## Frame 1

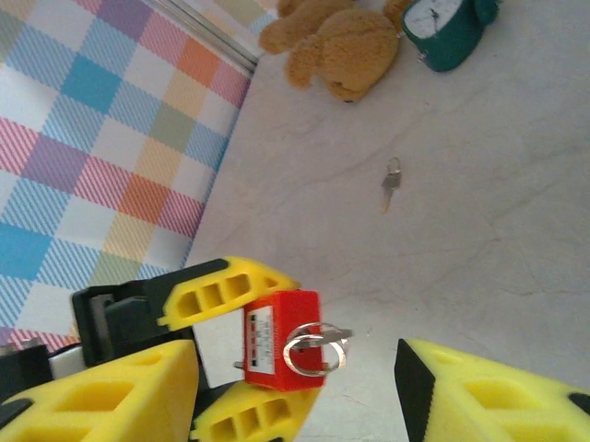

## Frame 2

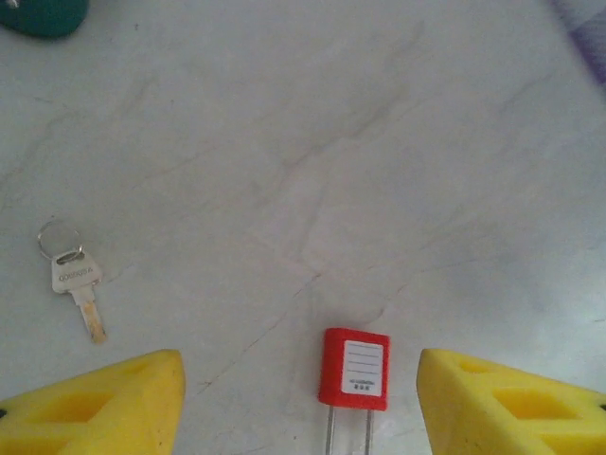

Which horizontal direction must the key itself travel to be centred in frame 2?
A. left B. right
B.

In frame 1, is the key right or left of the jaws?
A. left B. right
B.

